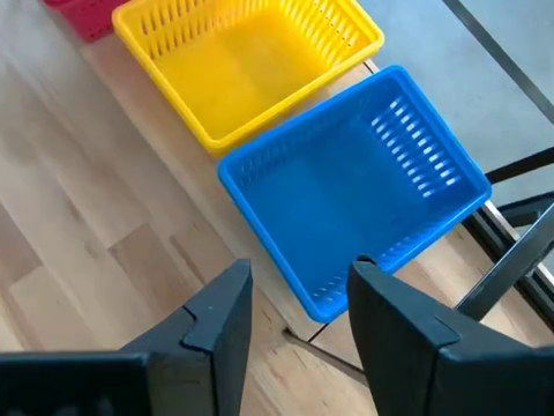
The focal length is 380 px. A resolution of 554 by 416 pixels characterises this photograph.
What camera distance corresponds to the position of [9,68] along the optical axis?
318 mm

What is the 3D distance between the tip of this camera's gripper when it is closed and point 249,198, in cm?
18.6

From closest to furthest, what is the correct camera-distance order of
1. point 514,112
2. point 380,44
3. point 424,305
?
point 424,305, point 380,44, point 514,112

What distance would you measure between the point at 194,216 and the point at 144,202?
4.4 centimetres

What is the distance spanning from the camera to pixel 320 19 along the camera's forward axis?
0.297 meters

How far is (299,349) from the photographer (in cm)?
31.5

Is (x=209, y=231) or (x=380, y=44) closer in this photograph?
(x=380, y=44)

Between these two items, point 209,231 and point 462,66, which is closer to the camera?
point 209,231

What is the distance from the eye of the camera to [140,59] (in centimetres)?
23.0

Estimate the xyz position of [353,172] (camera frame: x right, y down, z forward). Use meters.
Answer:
(0.063, -0.029, 0.312)

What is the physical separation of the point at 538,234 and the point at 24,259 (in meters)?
0.337

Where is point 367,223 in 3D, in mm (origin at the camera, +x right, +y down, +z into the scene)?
(73, 13, 306)

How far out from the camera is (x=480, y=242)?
1.220ft

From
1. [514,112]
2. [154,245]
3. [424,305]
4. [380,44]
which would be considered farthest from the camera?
[514,112]

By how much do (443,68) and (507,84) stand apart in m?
0.289

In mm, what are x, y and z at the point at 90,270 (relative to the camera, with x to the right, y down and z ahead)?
(-149, 50, 292)

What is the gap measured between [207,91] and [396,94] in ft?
0.486

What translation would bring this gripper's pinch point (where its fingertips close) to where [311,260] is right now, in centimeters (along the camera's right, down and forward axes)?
(1.9, 2.2, 18.3)

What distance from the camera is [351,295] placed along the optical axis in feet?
0.326

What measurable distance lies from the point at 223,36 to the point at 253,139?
122 mm

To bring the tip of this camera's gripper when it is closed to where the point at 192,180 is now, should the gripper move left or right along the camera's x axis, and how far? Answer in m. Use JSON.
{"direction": "left", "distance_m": 0.072}

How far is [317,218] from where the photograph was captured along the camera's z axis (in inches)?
11.88

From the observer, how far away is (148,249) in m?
0.306

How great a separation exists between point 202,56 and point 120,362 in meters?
0.311

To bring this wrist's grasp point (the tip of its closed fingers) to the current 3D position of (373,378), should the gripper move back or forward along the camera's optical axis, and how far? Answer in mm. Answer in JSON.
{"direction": "back", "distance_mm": 23}

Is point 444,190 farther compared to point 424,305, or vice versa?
point 444,190

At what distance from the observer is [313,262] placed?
292 mm
